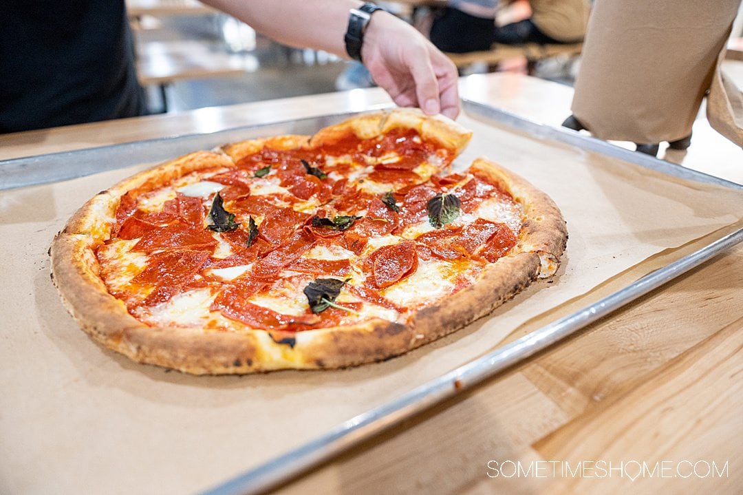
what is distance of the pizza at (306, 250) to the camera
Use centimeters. Around 48.4 centimeters.
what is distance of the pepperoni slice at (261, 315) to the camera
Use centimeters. Around 41.5 centimeters.
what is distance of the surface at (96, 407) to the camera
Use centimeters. Around 36.3 centimeters.
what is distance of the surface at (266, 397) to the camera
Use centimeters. Around 37.0 centimeters.
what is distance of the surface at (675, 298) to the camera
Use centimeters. Around 44.4 centimeters.
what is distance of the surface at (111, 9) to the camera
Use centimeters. Around 66.0 centimeters.
